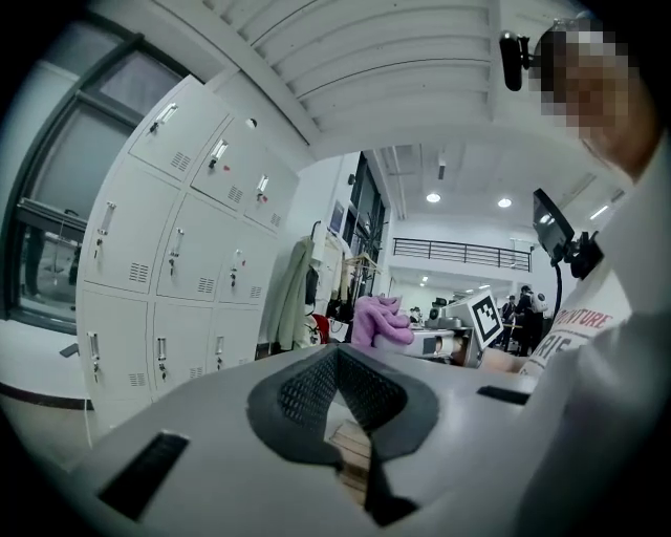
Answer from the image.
Input: Looking at this photo, is the cloth at pixel 377,320 farther from the camera than pixel 411,267? Reply YES or NO.
Output: NO
Input: Check: pixel 479,304 nearer than 11cm to camera? Reply YES or NO.
Output: NO
Input: What depth does the camera see pixel 225,314 at?
Output: 71.4cm
Input: Work out how far pixel 361,330 is from the camera's viewpoint.
Output: 17.2cm
Input: From the camera, how far is pixel 322,286?
Output: 173.1cm
Input: farther from camera: pixel 359,123 or pixel 427,237?
Output: pixel 427,237
